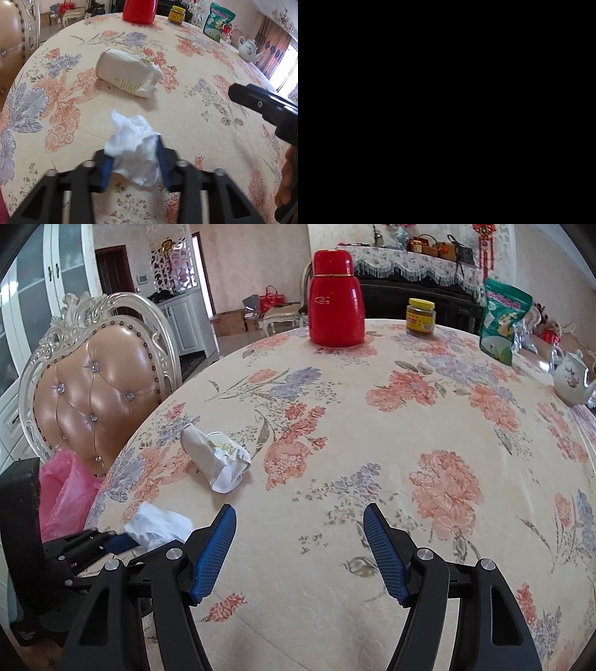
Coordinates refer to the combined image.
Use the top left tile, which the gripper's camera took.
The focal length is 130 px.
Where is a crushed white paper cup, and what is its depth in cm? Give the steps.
Position in the image: (128, 74)
Opposite edges: (121, 90), (135, 55)
Span in pixels = sqrt((135 - 121)^2 + (90 - 55)^2) = 38 px
Physical span ≈ 5.2 cm
Depth = focal length * physical span / span in pixels = 130 * 5.2 / 38 = 17.8 cm
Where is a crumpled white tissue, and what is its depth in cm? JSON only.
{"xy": [134, 137], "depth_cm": 9.9}
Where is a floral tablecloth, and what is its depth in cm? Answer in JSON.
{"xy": [199, 95], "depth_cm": 21.7}
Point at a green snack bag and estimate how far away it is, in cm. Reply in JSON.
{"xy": [218, 20], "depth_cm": 51.7}
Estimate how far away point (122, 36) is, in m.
0.321
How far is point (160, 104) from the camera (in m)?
0.183
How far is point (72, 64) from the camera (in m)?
0.207
